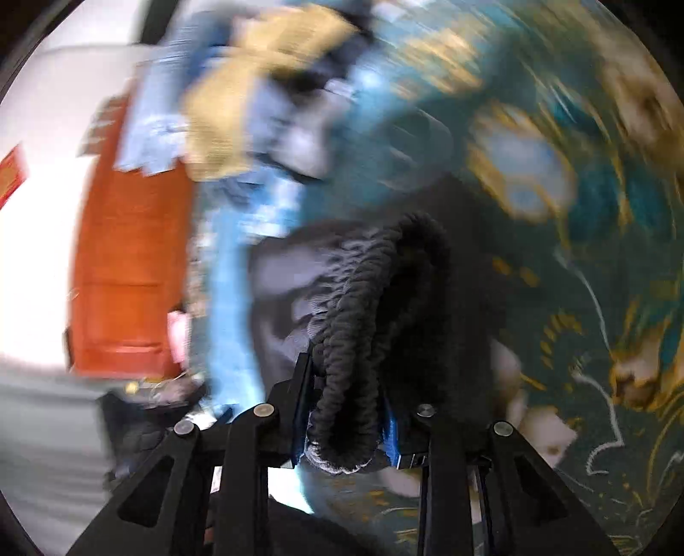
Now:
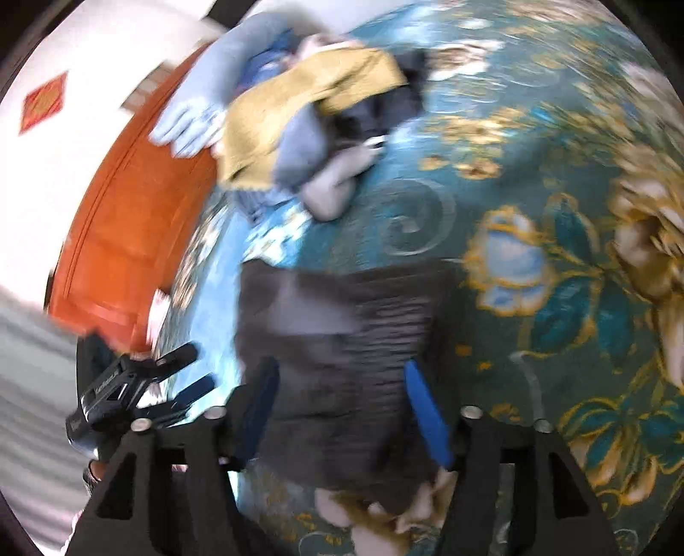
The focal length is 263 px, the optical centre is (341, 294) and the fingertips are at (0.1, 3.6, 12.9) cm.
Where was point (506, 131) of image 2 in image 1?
[471, 40]
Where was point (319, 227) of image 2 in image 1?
[312, 187]
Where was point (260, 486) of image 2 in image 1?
[321, 475]
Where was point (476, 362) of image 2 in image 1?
[521, 274]
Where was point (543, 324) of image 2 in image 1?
[578, 219]
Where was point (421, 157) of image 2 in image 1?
[394, 87]
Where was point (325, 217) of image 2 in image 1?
[315, 174]
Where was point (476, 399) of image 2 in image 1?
[529, 315]
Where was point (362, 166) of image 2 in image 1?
[337, 114]
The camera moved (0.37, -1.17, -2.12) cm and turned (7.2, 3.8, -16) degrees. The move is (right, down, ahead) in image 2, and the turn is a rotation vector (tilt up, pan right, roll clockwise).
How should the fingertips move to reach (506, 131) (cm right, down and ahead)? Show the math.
Match in image 1: (471, 40)
Lens distortion: too large to triangulate
Depth by eye ≈ 18.4 cm
Right of the camera ≈ 16.4 cm
Down from the camera ≈ -16.1 cm
Offset = (right, down, depth) - fingertips = (16.4, -16.1, 18.4) - (0.1, 3.6, 12.9) = (16.3, -19.7, 5.5) cm
Is that point where the fingertips would close? no
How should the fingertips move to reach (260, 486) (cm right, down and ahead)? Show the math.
Match in image 1: (321, 475)
Lens distortion: too large to triangulate
Depth by eye ≈ 25.8 cm
Right of the camera ≈ -10.4 cm
Down from the camera ≈ 24.5 cm
Offset = (right, down, depth) - fingertips = (-10.4, 24.5, 25.8) - (0.1, 3.6, 12.9) = (-10.5, 20.9, 12.9) cm
Is that point where the fingertips would close? no
